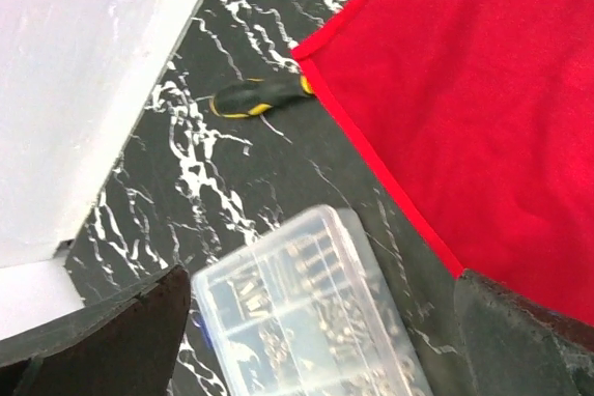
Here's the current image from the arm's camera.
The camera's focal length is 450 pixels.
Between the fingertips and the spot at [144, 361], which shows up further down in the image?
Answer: the spot at [144, 361]
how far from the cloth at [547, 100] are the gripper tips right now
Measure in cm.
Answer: ~16cm
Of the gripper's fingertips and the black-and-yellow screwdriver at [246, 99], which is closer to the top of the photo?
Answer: the black-and-yellow screwdriver at [246, 99]
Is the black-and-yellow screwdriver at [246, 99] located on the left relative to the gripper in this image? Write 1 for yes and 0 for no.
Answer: 1
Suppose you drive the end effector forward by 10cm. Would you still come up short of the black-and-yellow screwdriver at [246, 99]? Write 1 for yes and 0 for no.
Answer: 1
